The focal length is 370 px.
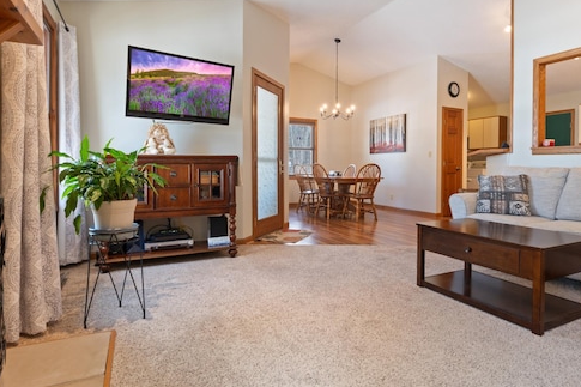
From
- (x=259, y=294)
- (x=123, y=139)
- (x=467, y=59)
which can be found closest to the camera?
(x=259, y=294)

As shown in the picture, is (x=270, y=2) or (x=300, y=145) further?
(x=300, y=145)

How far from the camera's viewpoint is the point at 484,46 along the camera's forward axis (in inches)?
214

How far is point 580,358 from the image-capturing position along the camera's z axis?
161 centimetres

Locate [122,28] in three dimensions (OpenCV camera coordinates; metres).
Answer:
(-1.69, -1.68, 3.77)

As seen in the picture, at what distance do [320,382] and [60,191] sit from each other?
307cm

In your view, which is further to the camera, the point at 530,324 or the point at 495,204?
the point at 495,204

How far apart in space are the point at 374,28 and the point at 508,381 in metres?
5.39

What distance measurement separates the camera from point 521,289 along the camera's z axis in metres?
2.39

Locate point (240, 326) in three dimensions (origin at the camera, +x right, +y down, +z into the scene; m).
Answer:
(-0.27, 0.73, 2.05)

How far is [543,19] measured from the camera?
349cm

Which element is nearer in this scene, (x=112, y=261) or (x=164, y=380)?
(x=164, y=380)

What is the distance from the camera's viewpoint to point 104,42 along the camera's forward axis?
373 cm

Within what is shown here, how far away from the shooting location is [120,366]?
1668mm

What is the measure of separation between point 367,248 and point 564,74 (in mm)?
4502

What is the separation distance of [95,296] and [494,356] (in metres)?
2.42

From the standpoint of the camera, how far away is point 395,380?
1.49 meters

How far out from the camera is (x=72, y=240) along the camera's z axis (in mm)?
3379

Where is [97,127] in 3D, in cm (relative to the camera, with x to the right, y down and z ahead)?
(-190, -66, 373)

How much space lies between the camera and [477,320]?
204cm

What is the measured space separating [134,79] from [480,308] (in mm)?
3281

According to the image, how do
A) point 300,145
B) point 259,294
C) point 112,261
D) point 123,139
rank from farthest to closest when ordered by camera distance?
1. point 300,145
2. point 123,139
3. point 112,261
4. point 259,294

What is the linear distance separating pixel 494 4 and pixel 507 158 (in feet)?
6.81
